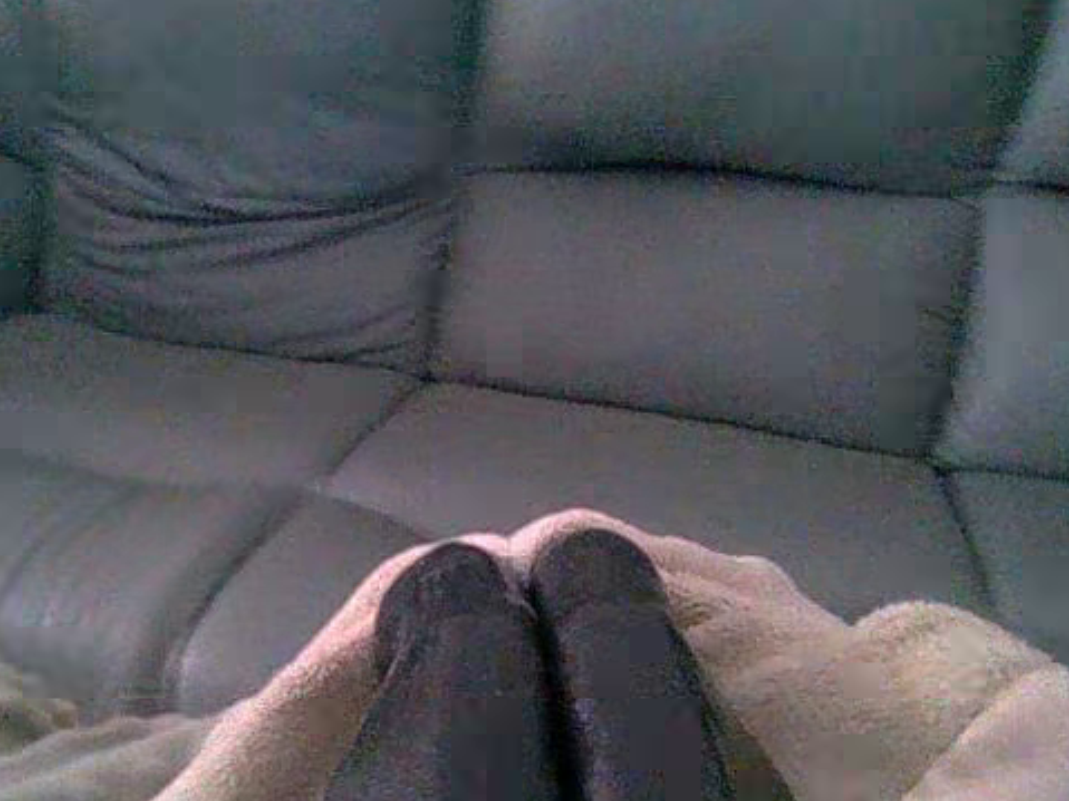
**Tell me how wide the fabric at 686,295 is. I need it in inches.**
Close to 9.8 inches.

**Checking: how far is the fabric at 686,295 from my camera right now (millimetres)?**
Maybe 921 millimetres.

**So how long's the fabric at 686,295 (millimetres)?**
close to 528 millimetres

